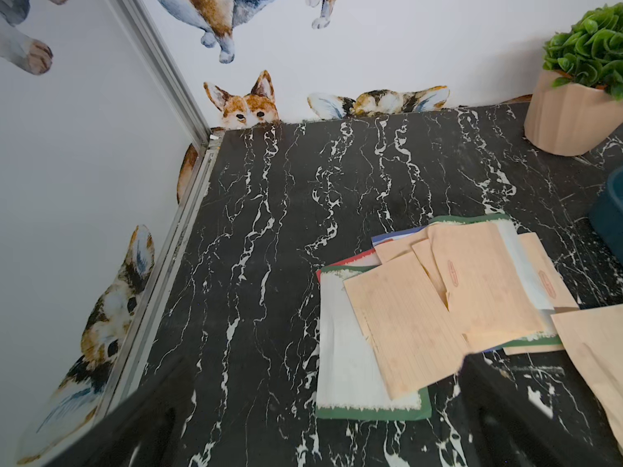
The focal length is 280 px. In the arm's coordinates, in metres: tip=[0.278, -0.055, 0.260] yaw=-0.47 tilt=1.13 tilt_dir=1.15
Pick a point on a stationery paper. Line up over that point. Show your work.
Stationery paper: pixel (417, 344)
Going straight down, the gripper lands at: (353, 417)
Gap right in the image: about 0.076 m
Gap up in the image: about 0.063 m
Image right, in the arm's axes = (cos(yaw), sin(yaw)) = (cos(-0.47), sin(-0.47)) = (0.892, -0.453)
Image up, in the arm's axes = (-sin(yaw), cos(yaw)) = (0.453, 0.892)
Move = gap right * image right + gap up * image up = 0.076 * (0.892, -0.453) + 0.063 * (0.453, 0.892) = (0.096, 0.022) m
Goal = tip + move = (0.278, -0.055) + (0.096, 0.022) = (0.374, -0.033) m
Length of the move = sqrt(0.096^2 + 0.022^2) = 0.098 m
Lined up already (within 0.02 m)? 0.098 >= 0.02, so no
